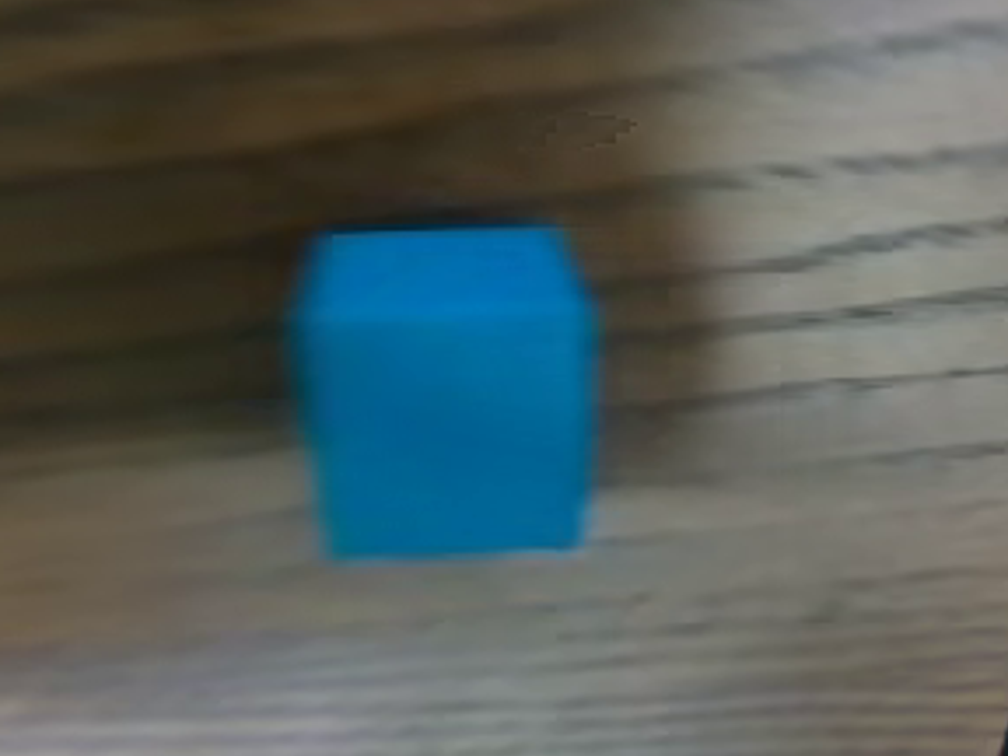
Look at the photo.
Q1. the blue cube how wide
(in centimetres)
A1. 2.8 cm

Q2. Give the depth of the blue cube relative to the camera. (in centimetres)
A2. 10.5 cm

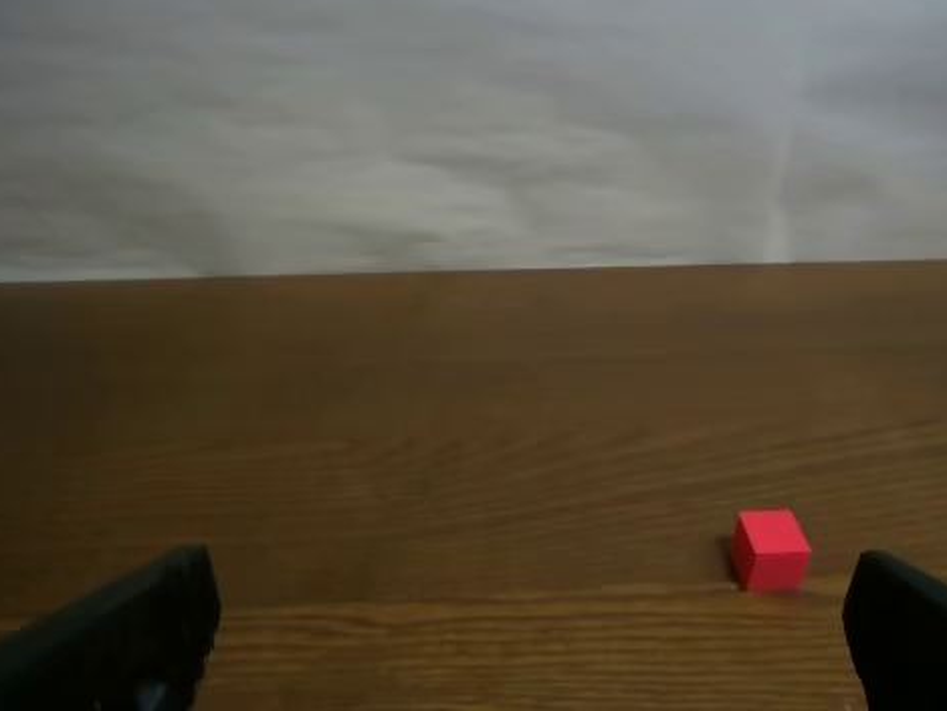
Q3. the pink cube how wide
(in centimetres)
A3. 3.7 cm

Q4. Give the depth of the pink cube relative to the camera. (in centimetres)
A4. 29.6 cm

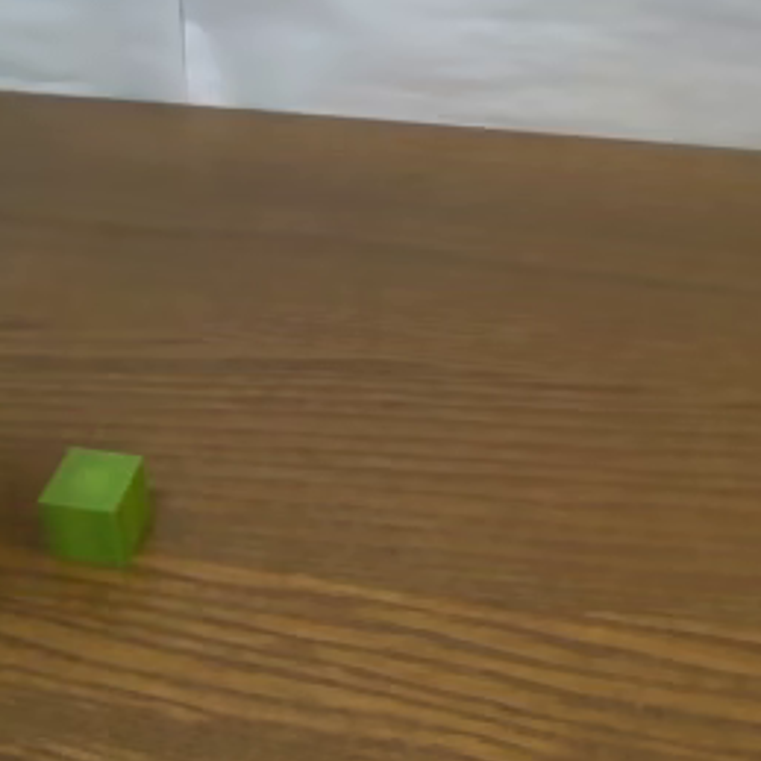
Q5. the green cube how wide
(in centimetres)
A5. 3.6 cm

Q6. Give the depth of the green cube relative to the camera. (in centimetres)
A6. 30.4 cm

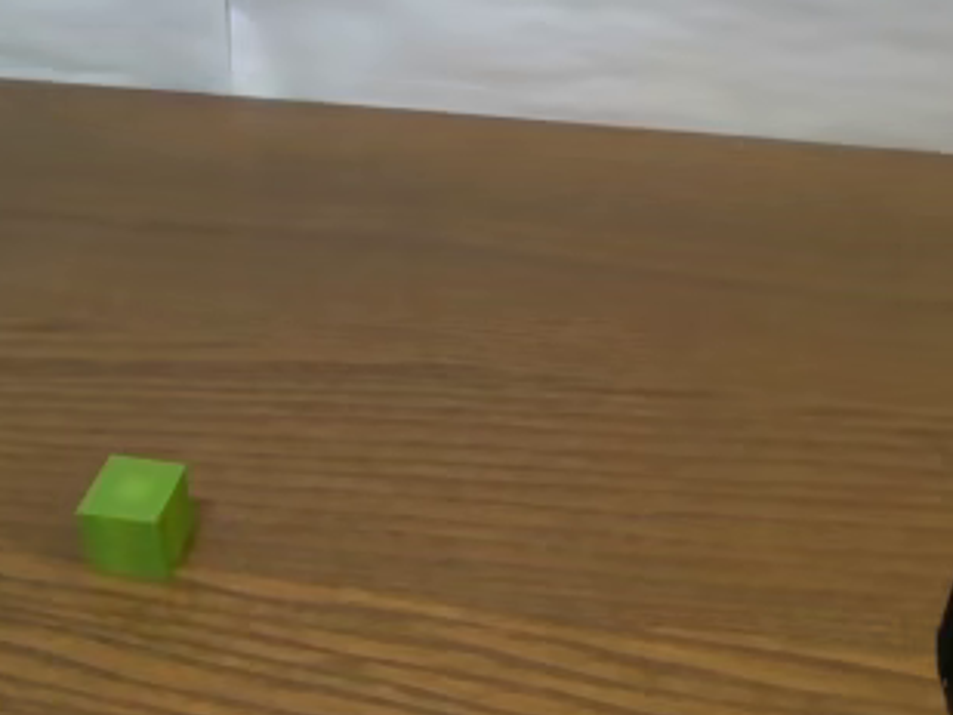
Q7. Give the depth of the green cube relative to the camera. (in centimetres)
A7. 30.3 cm

